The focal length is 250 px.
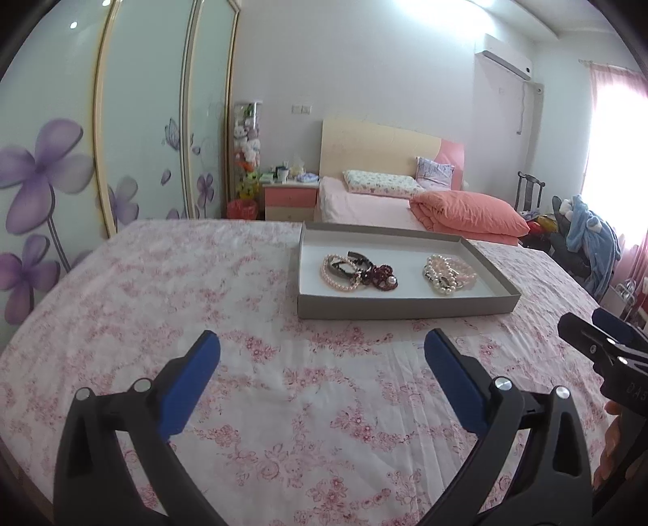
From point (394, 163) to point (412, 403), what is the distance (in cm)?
236.2

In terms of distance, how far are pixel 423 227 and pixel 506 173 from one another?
2.09 meters

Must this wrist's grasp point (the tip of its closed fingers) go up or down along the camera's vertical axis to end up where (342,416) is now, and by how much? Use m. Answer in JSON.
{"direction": "down", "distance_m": 0.092}

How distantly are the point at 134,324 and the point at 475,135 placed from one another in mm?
3063

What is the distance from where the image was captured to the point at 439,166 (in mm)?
2107

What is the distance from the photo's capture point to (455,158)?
7.106ft

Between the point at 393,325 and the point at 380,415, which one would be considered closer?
the point at 380,415

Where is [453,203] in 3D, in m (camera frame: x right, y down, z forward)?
(0.736, -0.341, 1.240)

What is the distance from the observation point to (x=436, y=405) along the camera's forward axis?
185 millimetres

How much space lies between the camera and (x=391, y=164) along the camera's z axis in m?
2.20

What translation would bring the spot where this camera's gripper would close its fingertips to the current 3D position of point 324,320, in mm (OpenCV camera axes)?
(2, 29, 149)

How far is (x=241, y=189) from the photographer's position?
210.7cm

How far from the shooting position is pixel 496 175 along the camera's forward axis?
2338 mm

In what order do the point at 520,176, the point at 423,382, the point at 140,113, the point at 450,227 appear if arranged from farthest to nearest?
1. the point at 520,176
2. the point at 450,227
3. the point at 140,113
4. the point at 423,382

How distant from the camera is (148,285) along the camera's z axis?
0.29m

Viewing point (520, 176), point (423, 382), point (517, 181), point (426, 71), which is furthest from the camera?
point (517, 181)

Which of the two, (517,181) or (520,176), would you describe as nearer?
(520,176)

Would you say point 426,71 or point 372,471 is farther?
point 426,71

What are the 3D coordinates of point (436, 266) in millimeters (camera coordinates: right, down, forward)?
(184, 4, 375)

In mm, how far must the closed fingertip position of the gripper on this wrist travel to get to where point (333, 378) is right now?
108

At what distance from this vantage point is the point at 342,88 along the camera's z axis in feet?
6.17

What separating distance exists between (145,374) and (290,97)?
93.68 inches

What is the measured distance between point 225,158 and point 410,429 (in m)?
2.43

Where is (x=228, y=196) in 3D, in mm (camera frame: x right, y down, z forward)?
(-935, -670, 2281)

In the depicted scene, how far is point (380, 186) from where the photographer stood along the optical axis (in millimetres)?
1871

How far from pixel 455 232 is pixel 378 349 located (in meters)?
1.24

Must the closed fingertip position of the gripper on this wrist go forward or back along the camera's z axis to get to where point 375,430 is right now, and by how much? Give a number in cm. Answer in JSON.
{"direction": "forward", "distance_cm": 3.6}
